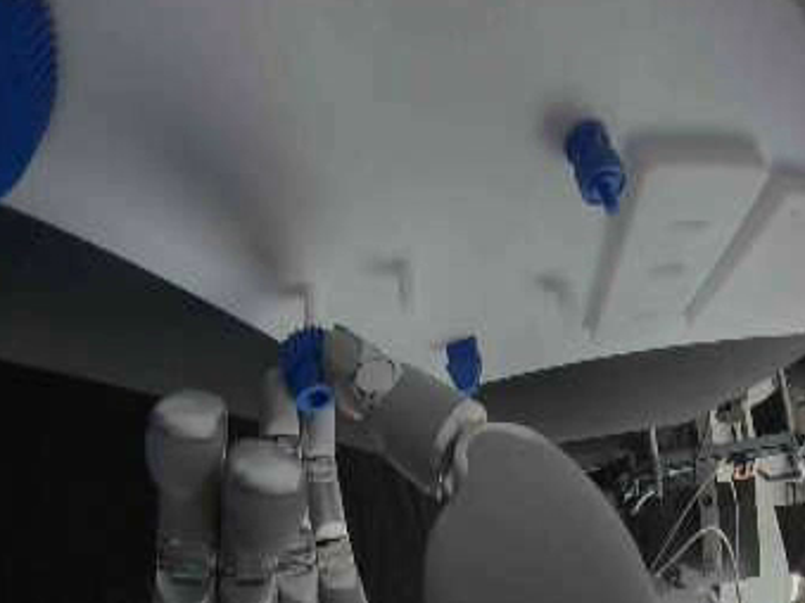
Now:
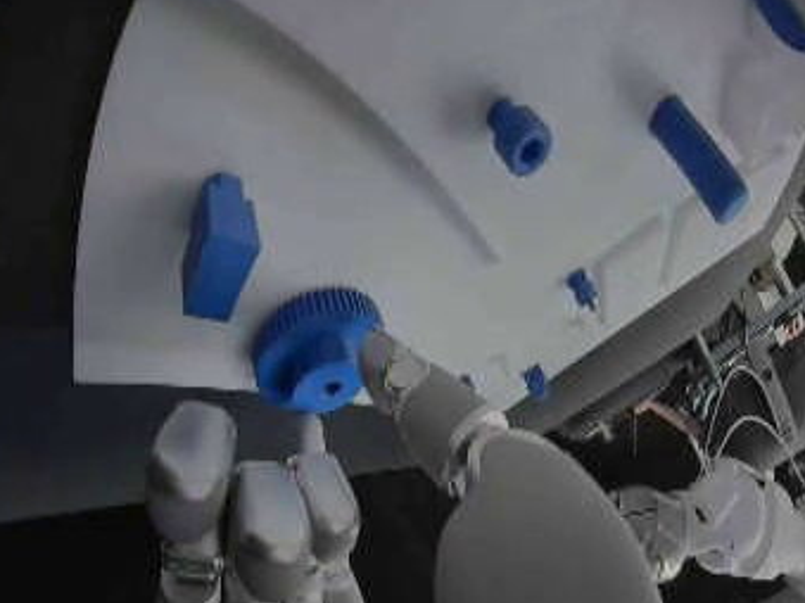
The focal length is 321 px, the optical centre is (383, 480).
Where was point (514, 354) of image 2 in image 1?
[431, 286]
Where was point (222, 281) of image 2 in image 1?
moved
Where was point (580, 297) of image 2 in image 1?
[589, 172]
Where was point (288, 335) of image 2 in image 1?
moved
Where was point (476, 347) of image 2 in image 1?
[341, 208]
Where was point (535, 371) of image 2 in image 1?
[466, 346]
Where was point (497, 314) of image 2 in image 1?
[387, 121]
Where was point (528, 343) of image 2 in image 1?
[461, 273]
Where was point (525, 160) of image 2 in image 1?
moved
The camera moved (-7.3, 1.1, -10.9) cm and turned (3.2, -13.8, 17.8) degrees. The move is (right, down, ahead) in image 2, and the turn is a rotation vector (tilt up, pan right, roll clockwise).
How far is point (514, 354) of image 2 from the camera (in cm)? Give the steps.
Same point in image 1: (431, 286)
Lens distortion: too large to triangulate
Depth by eye ≈ 23.7 cm
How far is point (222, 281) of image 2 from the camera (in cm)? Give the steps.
Same point in image 1: it moved, so can't triangulate
Depth by eye ≈ 6.4 cm
